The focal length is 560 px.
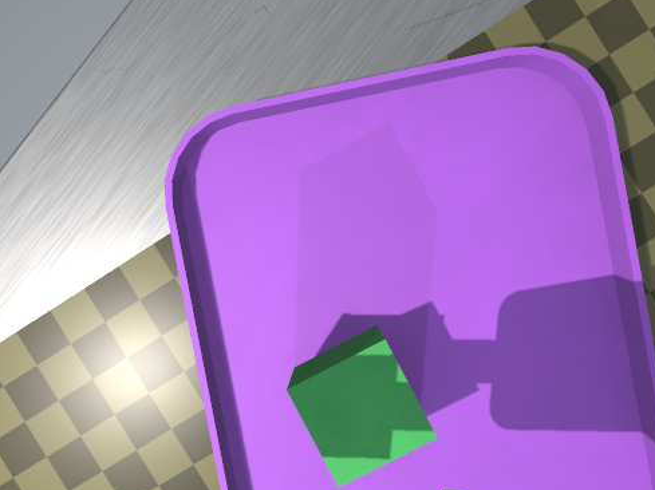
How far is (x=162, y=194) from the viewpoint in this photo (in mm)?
233

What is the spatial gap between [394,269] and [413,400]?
0.190 feet

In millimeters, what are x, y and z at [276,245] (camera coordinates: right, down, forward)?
(-21, 0, 228)

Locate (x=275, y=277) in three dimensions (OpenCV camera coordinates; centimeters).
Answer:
(-2.2, 1.4, 22.8)

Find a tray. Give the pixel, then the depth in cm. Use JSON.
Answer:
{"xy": [466, 301], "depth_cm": 22.7}

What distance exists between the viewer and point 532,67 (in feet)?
0.74

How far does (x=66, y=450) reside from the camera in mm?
231

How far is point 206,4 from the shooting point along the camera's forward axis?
0.768ft

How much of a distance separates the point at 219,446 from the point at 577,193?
174mm

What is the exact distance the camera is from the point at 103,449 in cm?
23.1

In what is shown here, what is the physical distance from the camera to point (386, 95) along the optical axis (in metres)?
0.23

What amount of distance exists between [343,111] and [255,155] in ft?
0.13

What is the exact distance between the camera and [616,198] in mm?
215

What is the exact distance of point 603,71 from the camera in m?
0.23

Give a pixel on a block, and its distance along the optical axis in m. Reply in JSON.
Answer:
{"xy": [359, 406], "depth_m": 0.189}
